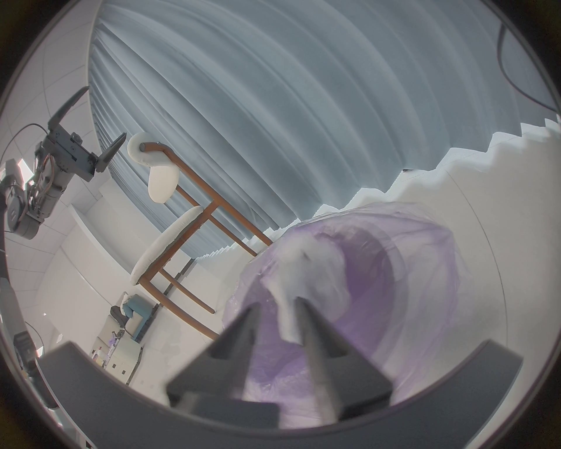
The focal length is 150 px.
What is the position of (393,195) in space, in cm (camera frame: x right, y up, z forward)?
(40.7, 10.8, 45.8)

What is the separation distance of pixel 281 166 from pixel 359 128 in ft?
1.184

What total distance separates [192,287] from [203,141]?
5.094ft

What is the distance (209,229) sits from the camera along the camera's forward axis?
1.445m

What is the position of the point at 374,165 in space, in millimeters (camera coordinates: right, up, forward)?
(301, 192, 414)

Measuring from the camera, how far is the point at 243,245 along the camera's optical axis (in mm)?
911

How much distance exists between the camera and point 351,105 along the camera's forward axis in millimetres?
347

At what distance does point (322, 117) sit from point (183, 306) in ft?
5.962

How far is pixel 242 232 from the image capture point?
1106mm

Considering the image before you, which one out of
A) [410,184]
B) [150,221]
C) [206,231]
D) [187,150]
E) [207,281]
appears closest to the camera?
[410,184]

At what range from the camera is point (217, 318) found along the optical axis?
713mm

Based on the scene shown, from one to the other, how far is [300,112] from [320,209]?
45.2cm

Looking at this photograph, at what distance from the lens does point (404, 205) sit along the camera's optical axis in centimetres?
39.4

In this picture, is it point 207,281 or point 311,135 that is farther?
point 207,281

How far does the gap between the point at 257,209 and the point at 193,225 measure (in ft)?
1.334

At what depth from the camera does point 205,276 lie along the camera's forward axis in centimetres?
144.5

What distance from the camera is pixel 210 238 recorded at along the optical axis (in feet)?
5.282

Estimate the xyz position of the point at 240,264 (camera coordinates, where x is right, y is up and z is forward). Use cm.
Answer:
(-27.3, -27.4, 101.6)

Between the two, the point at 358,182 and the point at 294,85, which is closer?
the point at 294,85

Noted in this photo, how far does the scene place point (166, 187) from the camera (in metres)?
0.634

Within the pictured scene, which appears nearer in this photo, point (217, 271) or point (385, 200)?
point (385, 200)

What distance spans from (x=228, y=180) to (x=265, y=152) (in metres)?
0.275

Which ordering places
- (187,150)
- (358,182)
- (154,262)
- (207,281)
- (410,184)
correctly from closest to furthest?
(154,262) < (410,184) < (358,182) < (187,150) < (207,281)
